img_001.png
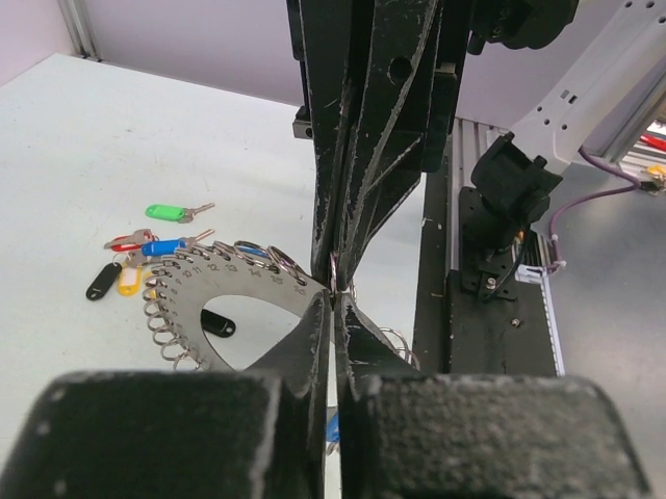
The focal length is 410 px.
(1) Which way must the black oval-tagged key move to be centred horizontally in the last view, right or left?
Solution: right
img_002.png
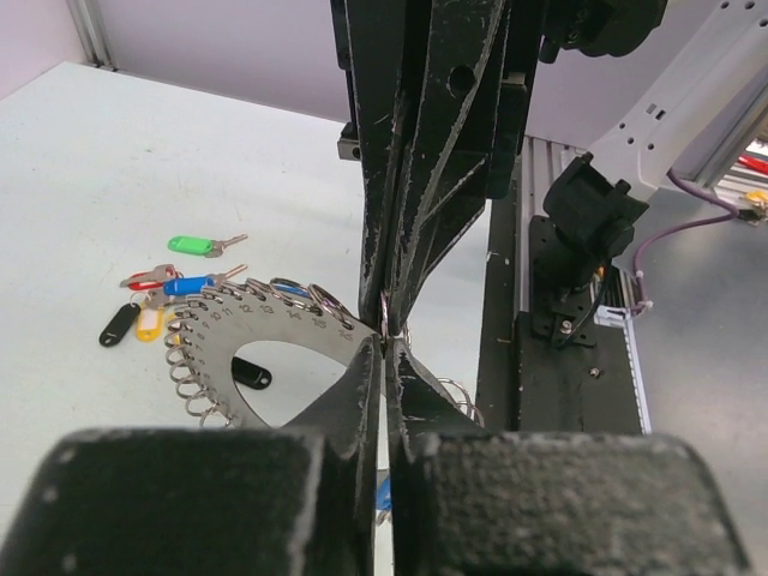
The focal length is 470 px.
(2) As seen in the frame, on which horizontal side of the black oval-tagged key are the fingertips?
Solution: right
